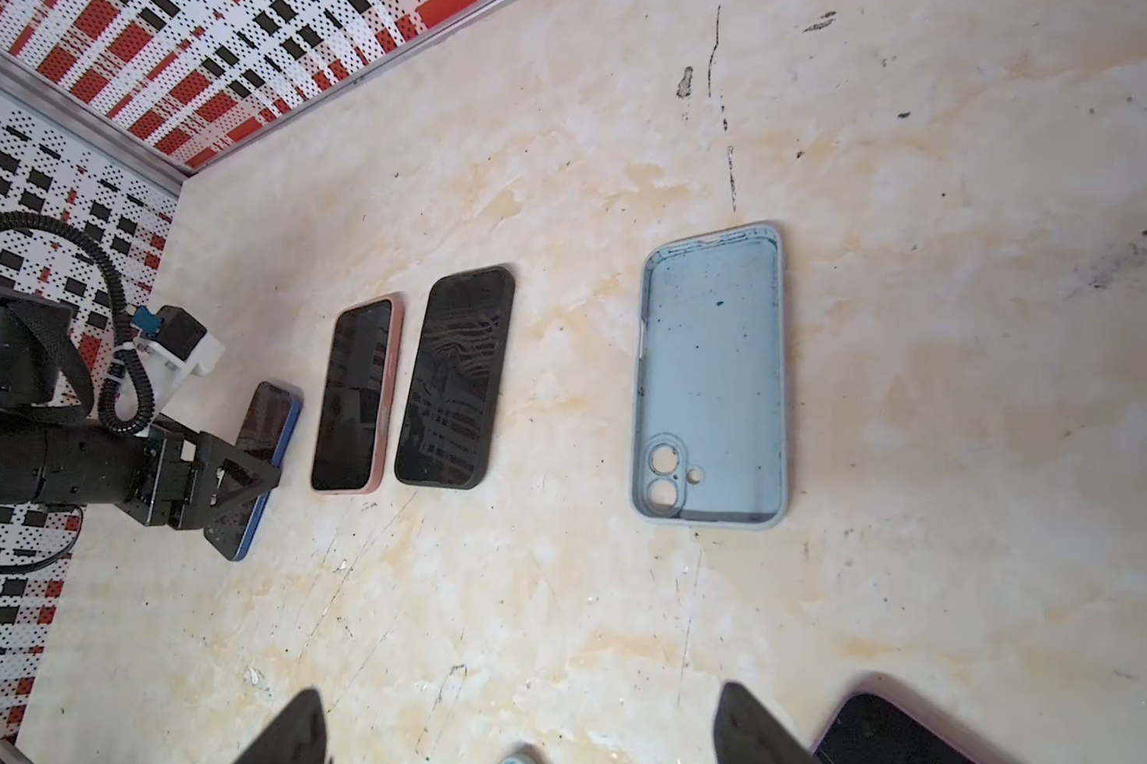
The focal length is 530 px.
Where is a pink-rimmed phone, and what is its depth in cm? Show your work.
Pixel: (367, 328)
Endpoints: (344, 493), (371, 301)
Apparent span = sqrt((371 - 344)^2 + (493 - 301)^2) = 194 px
True span: about 14.8 cm
Depth = focal length * true span / apparent span = 530 * 14.8 / 194 = 40.4 cm
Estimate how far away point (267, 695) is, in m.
0.40
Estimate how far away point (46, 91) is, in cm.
67.2
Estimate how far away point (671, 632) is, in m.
0.26
